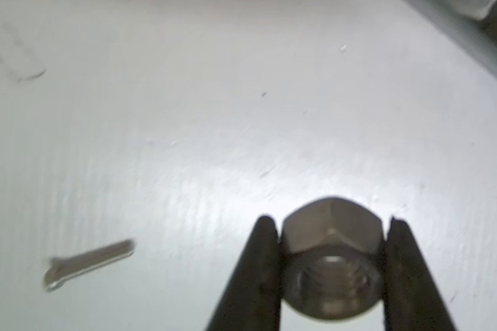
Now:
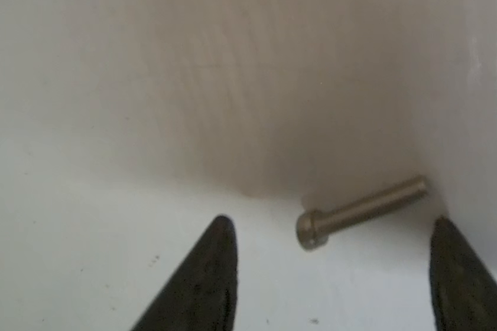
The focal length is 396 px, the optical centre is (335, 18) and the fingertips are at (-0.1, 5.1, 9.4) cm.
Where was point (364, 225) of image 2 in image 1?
[90, 273]
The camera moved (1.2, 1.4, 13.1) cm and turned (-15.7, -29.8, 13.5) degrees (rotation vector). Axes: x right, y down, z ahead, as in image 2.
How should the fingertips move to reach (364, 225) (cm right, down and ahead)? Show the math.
Match in image 1: (90, 273)
Lens distortion: small, but non-square pixels can throw off triangulation
Depth by eye ≈ 10.1 cm
Right of the camera ≈ 0.8 cm
Down from the camera ≈ 4.9 cm
Offset = (right, down, depth) - fingertips = (0.8, 4.9, 10.1) - (-0.1, 5.1, 9.4) = (0.9, -0.2, 0.7) cm
Between the fingers? maybe
